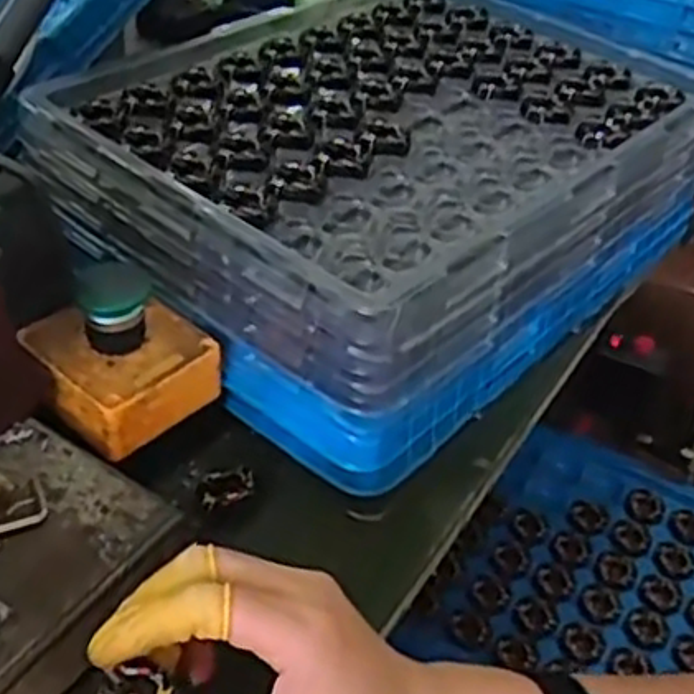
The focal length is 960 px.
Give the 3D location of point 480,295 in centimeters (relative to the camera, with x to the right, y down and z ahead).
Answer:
(6.4, -2.5, 46.6)

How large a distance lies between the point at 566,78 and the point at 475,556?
38.1 centimetres

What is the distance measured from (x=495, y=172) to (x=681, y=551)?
0.427 metres

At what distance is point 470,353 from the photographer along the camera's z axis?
19.37 inches

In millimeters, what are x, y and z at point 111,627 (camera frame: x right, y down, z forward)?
(-86, 101, 353)

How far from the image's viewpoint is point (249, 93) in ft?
1.878

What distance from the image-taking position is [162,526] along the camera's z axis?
0.410 metres

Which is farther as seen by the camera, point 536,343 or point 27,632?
point 536,343

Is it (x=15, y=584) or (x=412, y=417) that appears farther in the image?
(x=412, y=417)

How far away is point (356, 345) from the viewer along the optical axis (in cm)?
42.0

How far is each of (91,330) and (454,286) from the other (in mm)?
175

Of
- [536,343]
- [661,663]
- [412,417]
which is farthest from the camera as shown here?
[661,663]

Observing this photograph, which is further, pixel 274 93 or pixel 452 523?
pixel 274 93

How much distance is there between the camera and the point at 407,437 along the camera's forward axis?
18.67 inches

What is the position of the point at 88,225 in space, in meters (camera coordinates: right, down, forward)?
(-0.144, -0.068, 0.528)

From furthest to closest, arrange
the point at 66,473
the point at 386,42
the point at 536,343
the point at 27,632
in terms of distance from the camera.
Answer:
the point at 386,42 → the point at 536,343 → the point at 66,473 → the point at 27,632

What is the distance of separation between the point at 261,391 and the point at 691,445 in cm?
74.6

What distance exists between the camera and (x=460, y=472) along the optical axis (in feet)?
1.708

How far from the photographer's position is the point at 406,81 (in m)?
0.607

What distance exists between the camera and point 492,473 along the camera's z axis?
20.62 inches

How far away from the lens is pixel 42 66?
55.7 cm

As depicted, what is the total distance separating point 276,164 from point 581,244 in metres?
0.176

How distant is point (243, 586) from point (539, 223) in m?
0.245
